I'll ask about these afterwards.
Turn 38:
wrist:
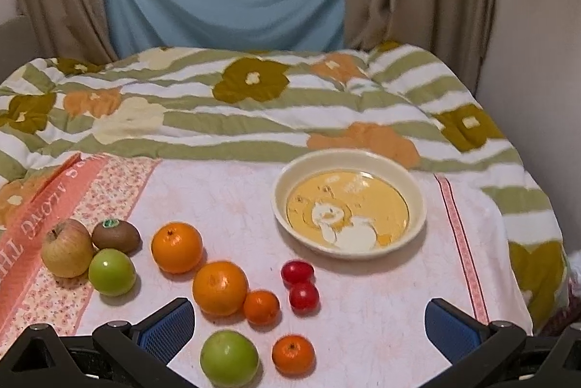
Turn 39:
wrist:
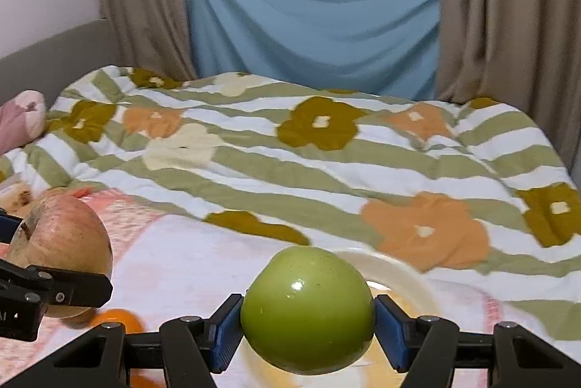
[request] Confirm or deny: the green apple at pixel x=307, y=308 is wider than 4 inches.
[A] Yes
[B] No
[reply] [B]
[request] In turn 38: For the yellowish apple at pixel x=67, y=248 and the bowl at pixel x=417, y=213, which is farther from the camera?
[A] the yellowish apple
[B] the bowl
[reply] [B]
